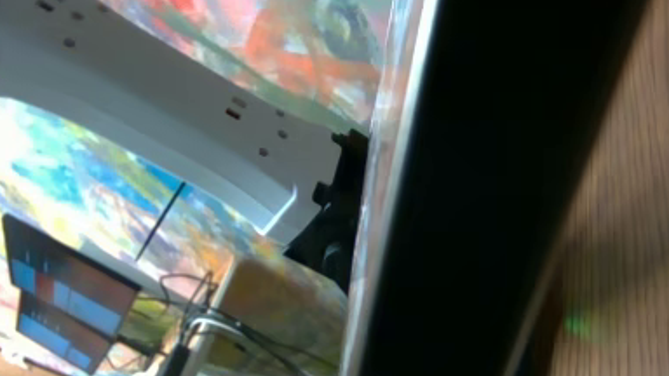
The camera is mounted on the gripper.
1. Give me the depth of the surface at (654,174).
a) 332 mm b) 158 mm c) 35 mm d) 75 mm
a)
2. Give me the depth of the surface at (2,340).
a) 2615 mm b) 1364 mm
a)
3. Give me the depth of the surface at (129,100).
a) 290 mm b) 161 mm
a)
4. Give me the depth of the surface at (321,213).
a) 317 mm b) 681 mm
a)
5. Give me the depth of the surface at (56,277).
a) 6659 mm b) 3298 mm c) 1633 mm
c)
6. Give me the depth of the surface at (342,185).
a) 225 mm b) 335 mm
b)
